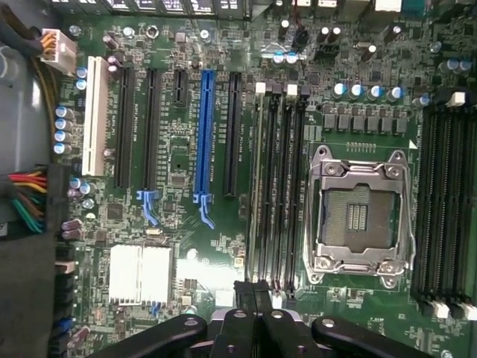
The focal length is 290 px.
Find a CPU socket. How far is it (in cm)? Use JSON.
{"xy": [358, 234], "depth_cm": 21.6}
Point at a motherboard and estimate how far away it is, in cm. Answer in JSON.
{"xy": [280, 148], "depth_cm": 21.8}
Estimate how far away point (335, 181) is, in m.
0.211
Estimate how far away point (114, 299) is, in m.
0.218
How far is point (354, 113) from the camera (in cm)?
21.7
